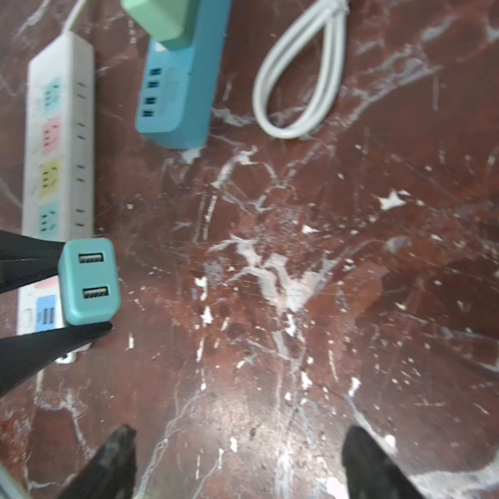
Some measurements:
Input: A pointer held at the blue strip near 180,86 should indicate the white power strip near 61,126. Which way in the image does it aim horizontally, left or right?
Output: Left
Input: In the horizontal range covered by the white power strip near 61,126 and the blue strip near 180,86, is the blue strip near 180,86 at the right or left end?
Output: Right
